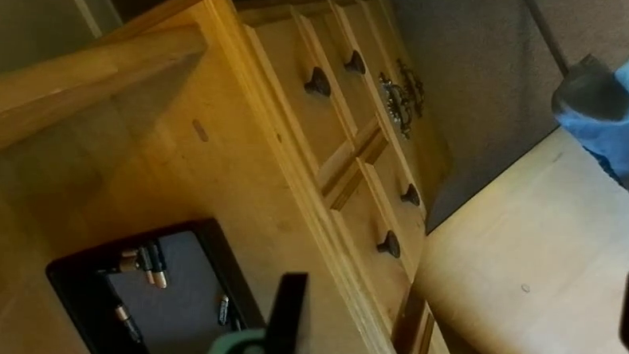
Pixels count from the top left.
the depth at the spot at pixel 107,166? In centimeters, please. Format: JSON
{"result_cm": 55.9}
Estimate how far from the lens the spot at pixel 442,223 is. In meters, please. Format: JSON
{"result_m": 0.836}
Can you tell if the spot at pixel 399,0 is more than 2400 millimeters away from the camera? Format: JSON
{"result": false}
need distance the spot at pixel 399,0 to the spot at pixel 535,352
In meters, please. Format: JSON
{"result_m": 0.694}
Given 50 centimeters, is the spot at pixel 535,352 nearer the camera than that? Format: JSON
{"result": false}
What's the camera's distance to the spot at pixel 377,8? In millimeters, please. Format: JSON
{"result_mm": 1007}
